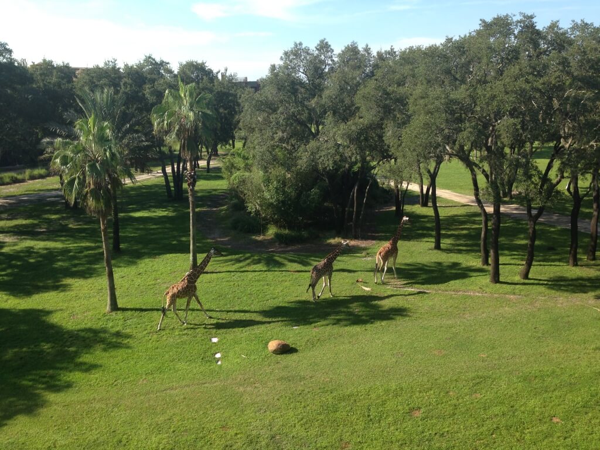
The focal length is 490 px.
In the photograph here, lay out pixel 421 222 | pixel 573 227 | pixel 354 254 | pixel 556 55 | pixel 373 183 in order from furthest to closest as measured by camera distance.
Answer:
pixel 373 183 > pixel 421 222 > pixel 354 254 > pixel 573 227 > pixel 556 55

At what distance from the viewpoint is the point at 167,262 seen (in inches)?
1126

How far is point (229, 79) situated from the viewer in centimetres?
7125

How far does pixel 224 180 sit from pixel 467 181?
2957 centimetres

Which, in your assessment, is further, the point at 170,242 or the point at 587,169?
the point at 170,242

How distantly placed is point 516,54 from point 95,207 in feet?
61.8

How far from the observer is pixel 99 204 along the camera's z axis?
790 inches

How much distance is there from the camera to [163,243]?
33156mm

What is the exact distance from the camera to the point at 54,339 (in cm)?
1852

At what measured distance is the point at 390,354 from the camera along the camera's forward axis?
15.9m

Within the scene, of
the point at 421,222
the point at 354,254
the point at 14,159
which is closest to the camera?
the point at 354,254

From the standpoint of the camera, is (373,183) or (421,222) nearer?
(421,222)

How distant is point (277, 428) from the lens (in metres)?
12.2

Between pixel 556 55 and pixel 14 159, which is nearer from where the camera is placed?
pixel 556 55

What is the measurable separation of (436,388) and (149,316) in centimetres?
1222

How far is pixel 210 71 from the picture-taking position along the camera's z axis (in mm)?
64000

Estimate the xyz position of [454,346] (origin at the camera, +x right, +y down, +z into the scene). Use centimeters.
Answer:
(514, 403, 1628)

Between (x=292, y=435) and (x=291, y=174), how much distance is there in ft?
78.4

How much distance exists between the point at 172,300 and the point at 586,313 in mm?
16037

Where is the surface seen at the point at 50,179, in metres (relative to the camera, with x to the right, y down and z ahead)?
(-31.39, -5.78, 61.72)

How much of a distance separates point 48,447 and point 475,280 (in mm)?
18925

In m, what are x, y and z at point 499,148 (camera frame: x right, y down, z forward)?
(8.83, -3.39, 21.75)

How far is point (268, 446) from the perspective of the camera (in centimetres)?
1149
